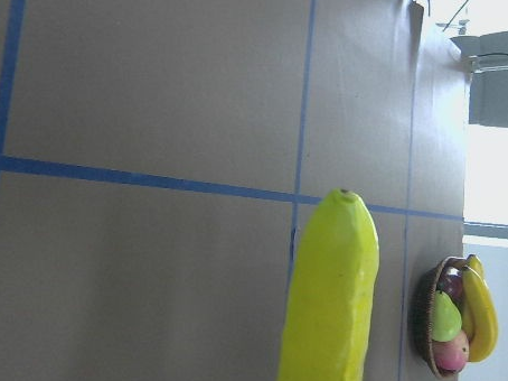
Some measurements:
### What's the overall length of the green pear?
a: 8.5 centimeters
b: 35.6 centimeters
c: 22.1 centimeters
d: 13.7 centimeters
a

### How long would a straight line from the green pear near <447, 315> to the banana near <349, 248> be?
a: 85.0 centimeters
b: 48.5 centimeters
a

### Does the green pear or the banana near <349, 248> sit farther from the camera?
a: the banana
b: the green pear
b

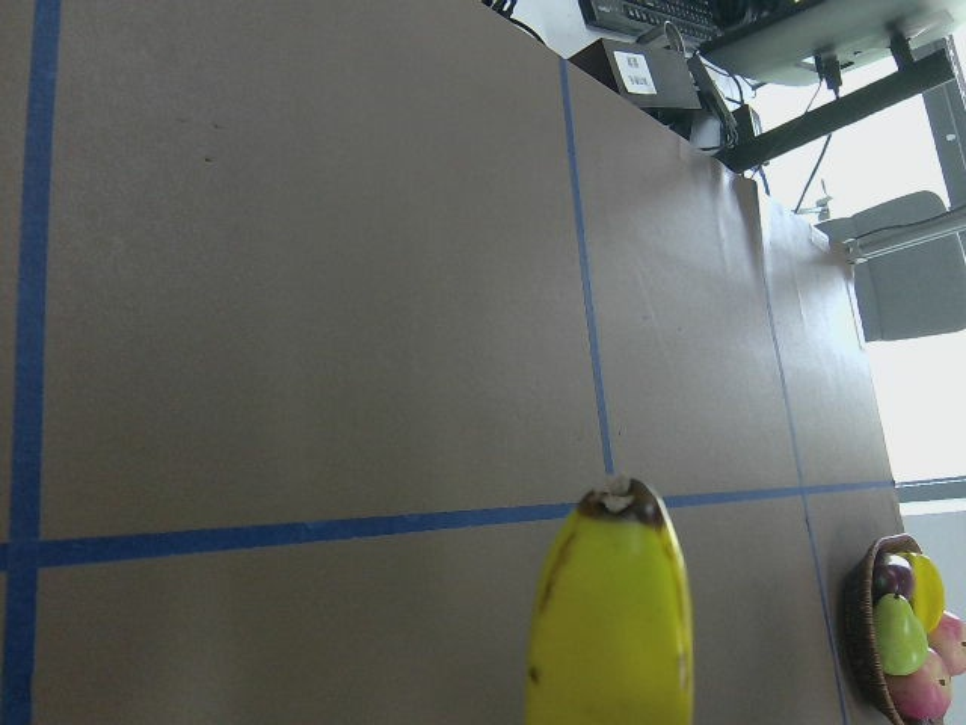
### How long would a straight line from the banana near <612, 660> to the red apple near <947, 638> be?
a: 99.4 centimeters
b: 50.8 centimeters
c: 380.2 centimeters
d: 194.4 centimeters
a

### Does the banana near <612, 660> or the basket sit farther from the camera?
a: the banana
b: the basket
b

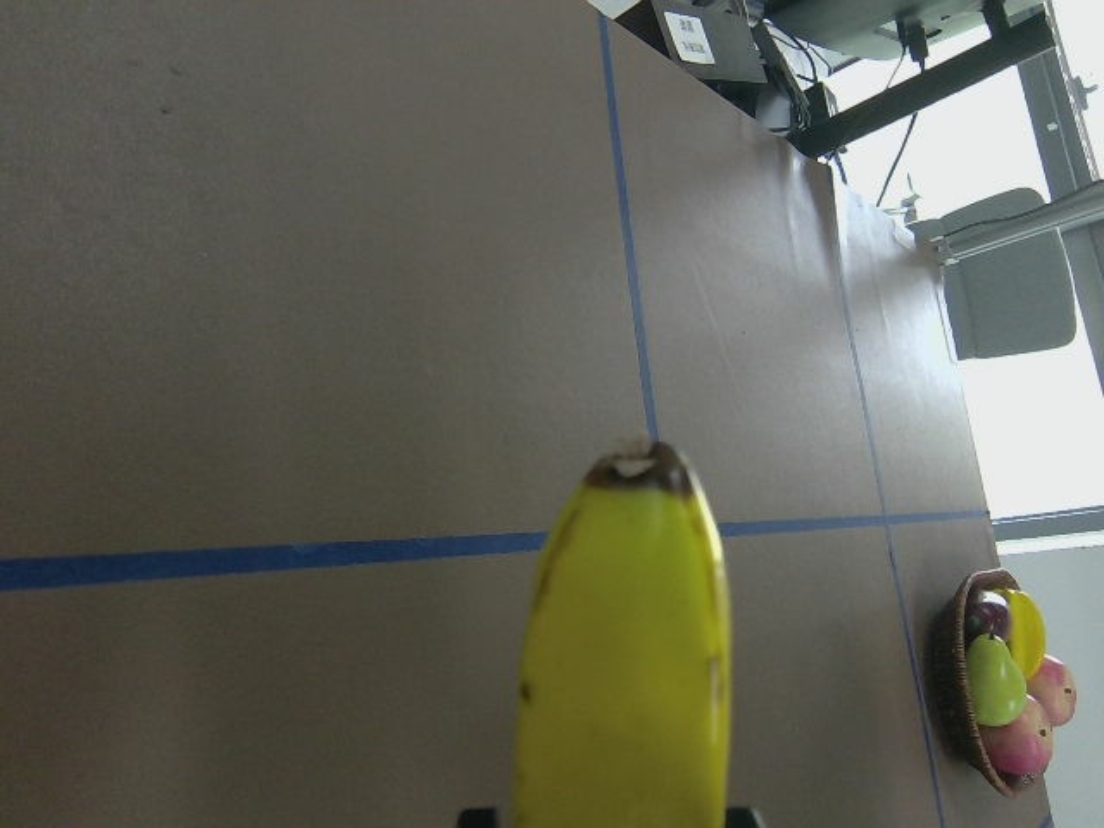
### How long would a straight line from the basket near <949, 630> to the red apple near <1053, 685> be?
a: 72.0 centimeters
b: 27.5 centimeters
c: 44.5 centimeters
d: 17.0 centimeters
d

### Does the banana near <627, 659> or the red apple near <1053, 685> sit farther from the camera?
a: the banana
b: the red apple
b

